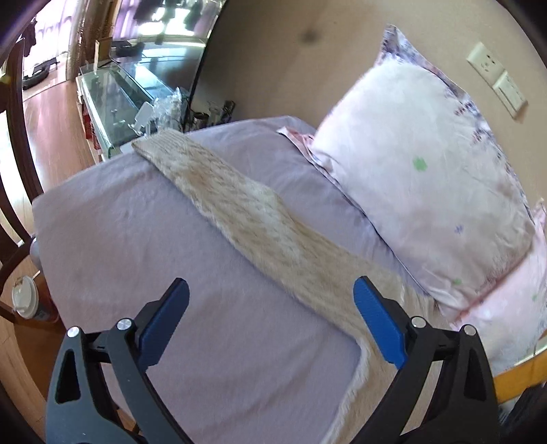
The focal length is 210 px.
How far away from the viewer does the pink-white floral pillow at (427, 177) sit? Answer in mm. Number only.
276
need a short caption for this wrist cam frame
Gripper over a bed with floral pillows
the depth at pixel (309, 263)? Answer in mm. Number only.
261
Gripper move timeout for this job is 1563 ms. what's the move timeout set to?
1563 ms
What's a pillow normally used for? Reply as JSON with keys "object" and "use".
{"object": "pillow", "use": "supporting the head while resting or sleeping"}
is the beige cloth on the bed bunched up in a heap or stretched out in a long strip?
stretched out in a long strip
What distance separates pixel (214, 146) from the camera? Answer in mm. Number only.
307
